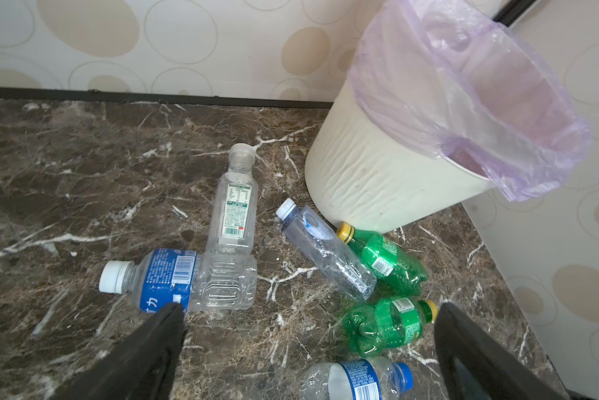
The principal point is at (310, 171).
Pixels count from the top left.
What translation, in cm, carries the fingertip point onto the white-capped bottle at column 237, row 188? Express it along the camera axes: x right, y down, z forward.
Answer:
(-9.8, -3.1, 25.8)
